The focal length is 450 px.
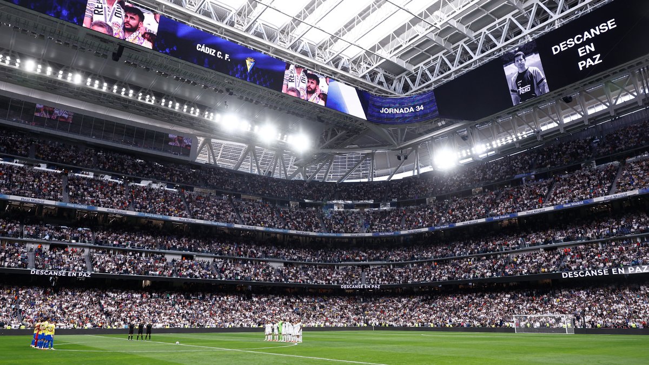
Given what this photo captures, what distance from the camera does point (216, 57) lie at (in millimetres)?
38906

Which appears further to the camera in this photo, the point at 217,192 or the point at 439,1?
the point at 217,192

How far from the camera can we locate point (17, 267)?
4166cm

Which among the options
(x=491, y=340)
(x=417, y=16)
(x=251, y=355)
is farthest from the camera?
(x=417, y=16)

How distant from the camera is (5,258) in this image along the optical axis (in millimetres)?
41469

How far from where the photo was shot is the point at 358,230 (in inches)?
2603

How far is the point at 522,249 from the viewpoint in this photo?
2019 inches

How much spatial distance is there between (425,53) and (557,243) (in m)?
24.5

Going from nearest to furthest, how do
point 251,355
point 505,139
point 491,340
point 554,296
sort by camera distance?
1. point 251,355
2. point 491,340
3. point 554,296
4. point 505,139

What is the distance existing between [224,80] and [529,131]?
37.4m

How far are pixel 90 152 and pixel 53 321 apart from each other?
77.7 ft

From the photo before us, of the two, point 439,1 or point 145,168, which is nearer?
point 439,1

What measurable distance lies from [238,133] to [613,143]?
140ft

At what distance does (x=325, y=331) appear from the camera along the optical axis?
49.2m

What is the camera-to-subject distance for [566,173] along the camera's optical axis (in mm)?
53562

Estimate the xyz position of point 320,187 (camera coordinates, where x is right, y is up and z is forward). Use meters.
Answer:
(-0.56, -0.87, 72.88)

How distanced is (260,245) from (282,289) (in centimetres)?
667

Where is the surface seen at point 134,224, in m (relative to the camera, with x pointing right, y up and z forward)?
(-22.78, -4.99, 54.41)

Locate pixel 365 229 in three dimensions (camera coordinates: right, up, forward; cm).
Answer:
(605, -689, 6644)

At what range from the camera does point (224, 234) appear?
6062 cm

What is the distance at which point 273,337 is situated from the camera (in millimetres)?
31016

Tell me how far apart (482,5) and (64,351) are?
38000mm

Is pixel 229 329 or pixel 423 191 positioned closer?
pixel 229 329
